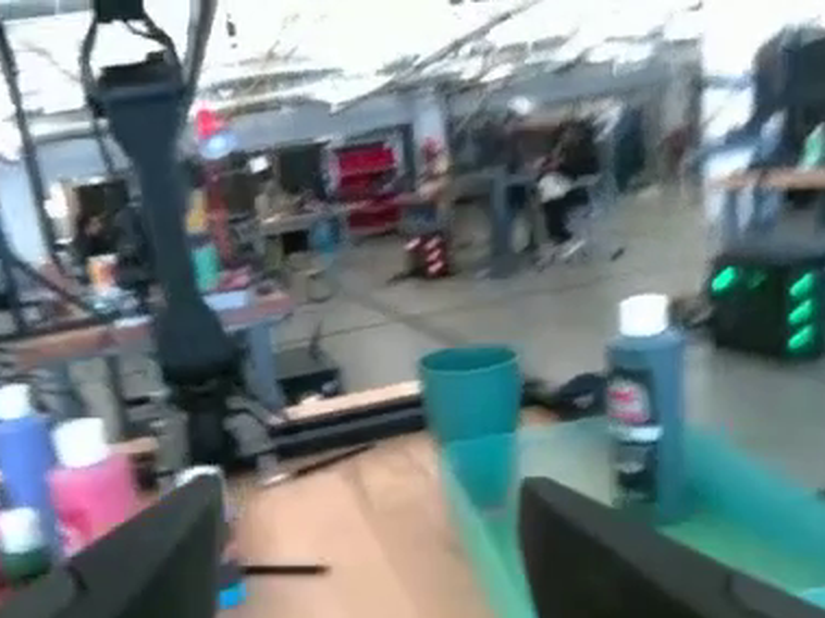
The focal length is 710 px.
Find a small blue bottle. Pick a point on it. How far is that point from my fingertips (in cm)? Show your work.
Where the fingertips would meet: pixel (381, 506), depth ~ 10.9 cm
Small blue bottle: pixel (647, 347), depth ~ 48.6 cm
Forward = object depth - fingertip depth = 48.6 - 10.9 = 37.7 cm
Right of the fingertips ~ 22.1 cm
Down from the fingertips ~ -4.5 cm
Straight-line distance = sqrt(forward**2 + right**2 + down**2) = sqrt(37.7**2 + 22.1**2 + (-4.5)**2) = 43.9 cm
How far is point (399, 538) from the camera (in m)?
0.565
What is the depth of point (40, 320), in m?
2.195
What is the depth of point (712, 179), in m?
3.845
